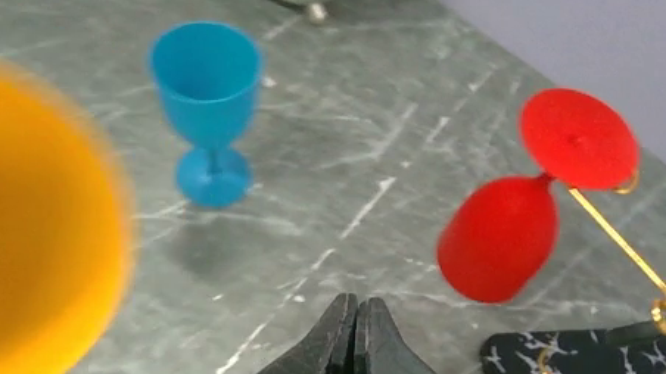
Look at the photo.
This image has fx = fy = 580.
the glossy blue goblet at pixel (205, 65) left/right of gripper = left
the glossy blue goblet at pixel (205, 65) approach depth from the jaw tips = 339 millimeters
